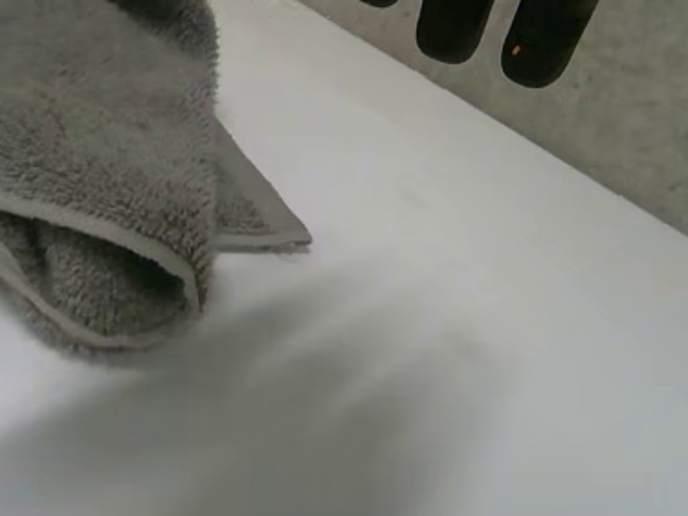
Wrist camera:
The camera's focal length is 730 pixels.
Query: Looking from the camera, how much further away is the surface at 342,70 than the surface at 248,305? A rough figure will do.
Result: 287 mm
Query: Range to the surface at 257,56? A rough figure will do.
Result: 476 mm
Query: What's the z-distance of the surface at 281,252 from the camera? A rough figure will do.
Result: 281 mm
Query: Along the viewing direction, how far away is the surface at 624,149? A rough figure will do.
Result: 574 mm
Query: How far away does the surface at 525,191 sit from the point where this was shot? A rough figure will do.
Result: 479 mm
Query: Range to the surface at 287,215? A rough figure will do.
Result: 298 mm
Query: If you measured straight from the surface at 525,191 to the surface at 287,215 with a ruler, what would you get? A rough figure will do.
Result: 230 mm
